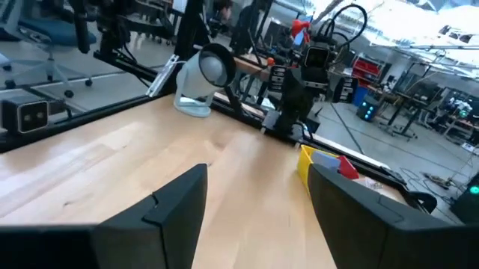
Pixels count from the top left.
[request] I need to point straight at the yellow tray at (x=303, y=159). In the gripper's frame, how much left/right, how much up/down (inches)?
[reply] It's 5.1in to the right and 7.1in down.
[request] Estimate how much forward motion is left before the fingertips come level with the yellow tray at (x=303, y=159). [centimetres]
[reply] Close to 37.9cm.
